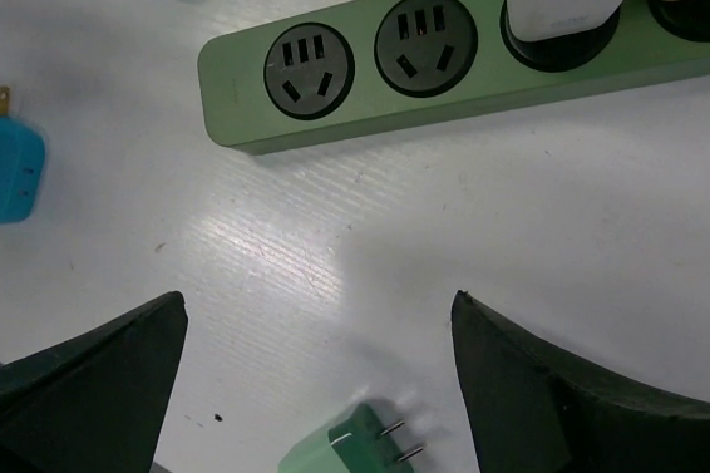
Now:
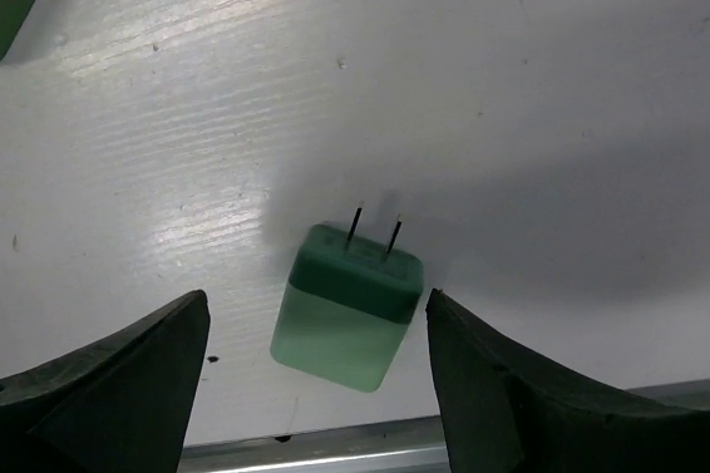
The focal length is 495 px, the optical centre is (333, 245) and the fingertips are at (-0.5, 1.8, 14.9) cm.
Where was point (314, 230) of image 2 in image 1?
[362, 407]
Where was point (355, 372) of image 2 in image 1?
out of view
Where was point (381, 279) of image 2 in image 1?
out of view
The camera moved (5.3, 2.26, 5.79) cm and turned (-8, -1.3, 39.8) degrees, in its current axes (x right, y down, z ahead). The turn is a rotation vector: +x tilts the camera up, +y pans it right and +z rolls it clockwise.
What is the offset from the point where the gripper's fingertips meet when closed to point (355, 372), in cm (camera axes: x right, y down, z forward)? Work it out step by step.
Same point in image 1: out of view, so can't triangulate
Estimated depth ≈ 15.5 cm
Right of the camera = (x - centre x) · depth / focal length = (355 - 333) · 15.5 / 495 = 0.7 cm
Down from the camera = (y - centre y) · depth / focal length = (372 - 245) · 15.5 / 495 = 4.0 cm
From the fingertips = (right, down, depth) - fingertips = (0.7, 4.0, 15.5) - (-0.5, 1.8, 14.9) = (1.2, 2.2, 0.6) cm
Would closing now pinch that exact spot? no
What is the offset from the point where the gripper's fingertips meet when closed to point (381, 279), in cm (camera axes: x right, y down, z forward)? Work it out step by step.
Same point in image 1: out of view, so can't triangulate
Estimated depth ≈ 13.7 cm
Right of the camera = (x - centre x) · depth / focal length = (381 - 333) · 13.7 / 495 = 1.3 cm
Down from the camera = (y - centre y) · depth / focal length = (279 - 245) · 13.7 / 495 = 0.9 cm
From the fingertips = (right, down, depth) - fingertips = (1.3, 0.9, 13.7) - (-0.5, 1.8, 14.9) = (1.8, -0.9, -1.2) cm
Would closing now pinch that exact spot? maybe
